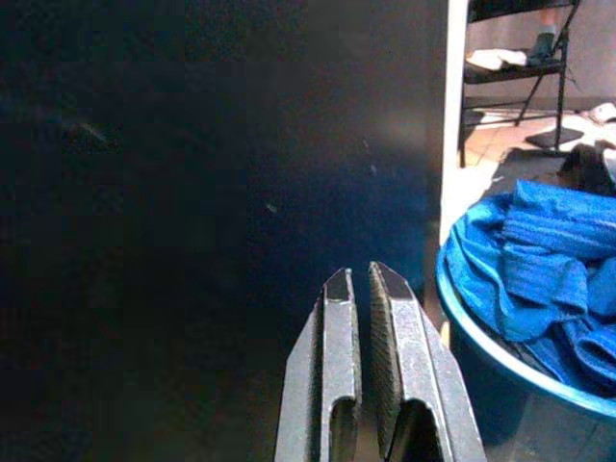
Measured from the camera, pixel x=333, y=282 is 99 millimetres away.
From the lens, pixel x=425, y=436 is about 66 millimetres away.
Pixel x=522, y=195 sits 413 millimetres from the camera.
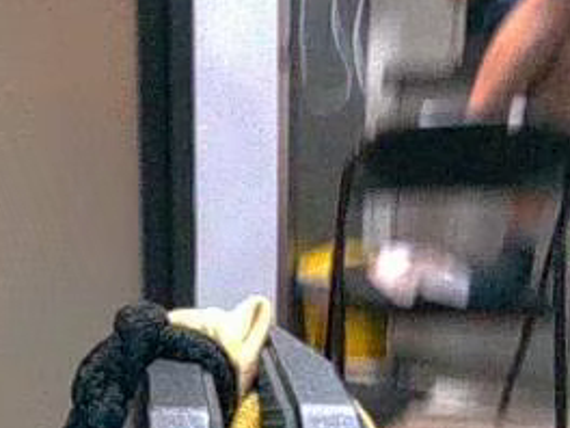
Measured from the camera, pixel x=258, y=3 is 1244 millimetres away.
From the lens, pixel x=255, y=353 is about 102 millimetres away.
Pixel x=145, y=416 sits 84 millimetres from the camera.
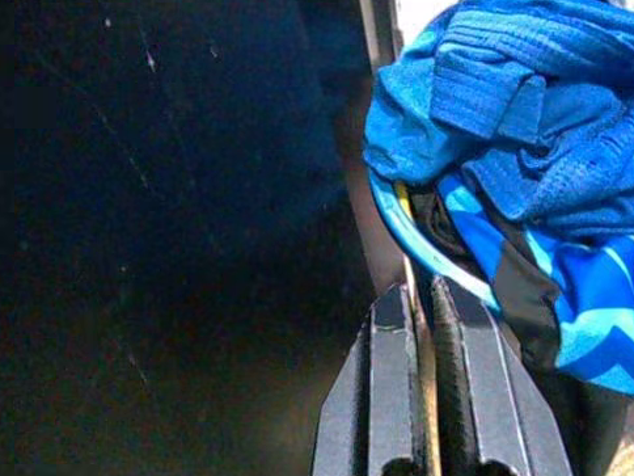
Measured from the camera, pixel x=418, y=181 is 370 millimetres away.
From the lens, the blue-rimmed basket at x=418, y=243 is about 355 millimetres away.
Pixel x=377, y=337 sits 87 millimetres from the camera.
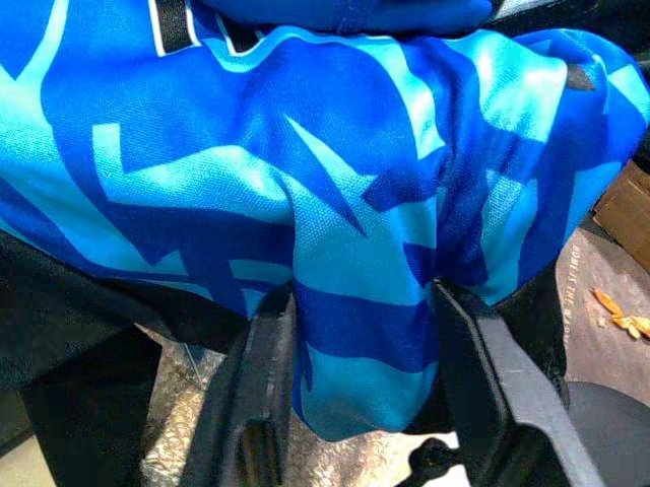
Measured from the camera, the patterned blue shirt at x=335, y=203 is 88 millimetres away.
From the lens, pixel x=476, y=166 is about 95 millimetres away.
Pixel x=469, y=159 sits 94 millimetres from the camera.
